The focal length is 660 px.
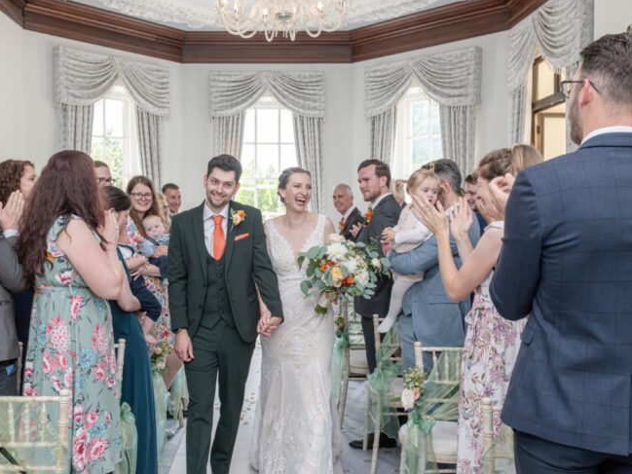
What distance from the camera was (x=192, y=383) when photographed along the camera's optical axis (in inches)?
137

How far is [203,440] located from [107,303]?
93 centimetres

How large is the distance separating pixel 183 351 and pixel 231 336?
0.26 meters

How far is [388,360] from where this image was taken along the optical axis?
14.2ft

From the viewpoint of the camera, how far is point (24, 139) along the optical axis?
7.61 meters

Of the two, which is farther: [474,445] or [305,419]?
[305,419]

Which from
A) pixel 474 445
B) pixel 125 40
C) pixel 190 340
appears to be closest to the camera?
pixel 474 445

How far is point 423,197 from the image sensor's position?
106 inches

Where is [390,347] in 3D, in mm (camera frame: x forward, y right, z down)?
(4344, 472, 717)

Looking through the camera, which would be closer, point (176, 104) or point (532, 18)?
point (532, 18)

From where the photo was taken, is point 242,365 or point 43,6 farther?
point 43,6

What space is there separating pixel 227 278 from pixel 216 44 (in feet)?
23.0

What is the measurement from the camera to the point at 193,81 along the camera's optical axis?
32.1 feet

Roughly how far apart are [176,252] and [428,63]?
6.27 m

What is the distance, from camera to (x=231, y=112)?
9700 mm

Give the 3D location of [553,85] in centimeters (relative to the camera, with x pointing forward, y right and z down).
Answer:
(737, 256, -164)

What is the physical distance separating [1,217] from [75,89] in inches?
227

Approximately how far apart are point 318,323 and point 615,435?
7.51 feet

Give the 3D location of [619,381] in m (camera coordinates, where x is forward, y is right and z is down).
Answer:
(1.57, 0.69, 0.33)

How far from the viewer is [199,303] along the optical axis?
11.3 ft

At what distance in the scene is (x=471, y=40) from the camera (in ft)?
28.0

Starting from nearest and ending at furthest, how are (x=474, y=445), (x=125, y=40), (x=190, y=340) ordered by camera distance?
(x=474, y=445) < (x=190, y=340) < (x=125, y=40)

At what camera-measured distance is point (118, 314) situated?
344 centimetres
